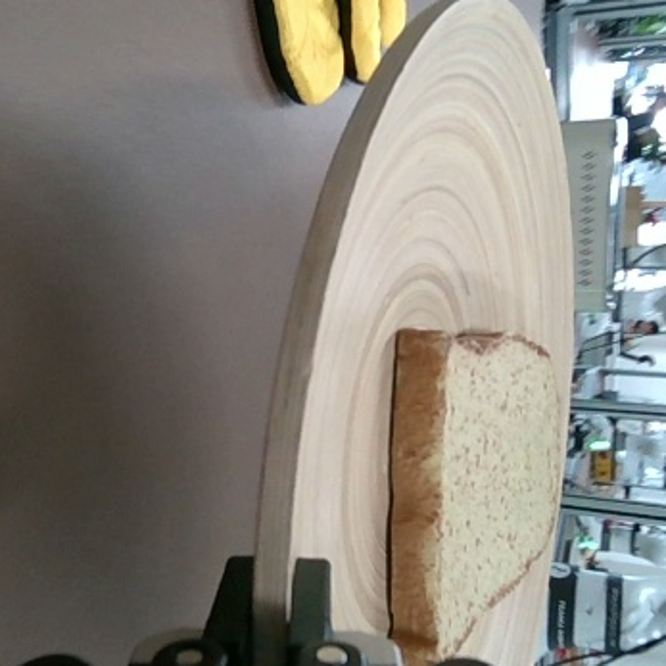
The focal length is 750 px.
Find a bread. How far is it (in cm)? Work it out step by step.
Pixel: (476, 436)
Endpoints: (467, 638), (482, 337)
Size in the image = √((482 − 467)² + (638 − 337)²) = 301 px
Physical size ≈ 11.0 cm
Distance from the camera = focal length × physical size / size in the image = 750 × 11.0 / 301 = 27.4 cm
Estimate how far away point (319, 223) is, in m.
0.15
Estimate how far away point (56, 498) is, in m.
0.30
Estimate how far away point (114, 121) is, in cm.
31.6
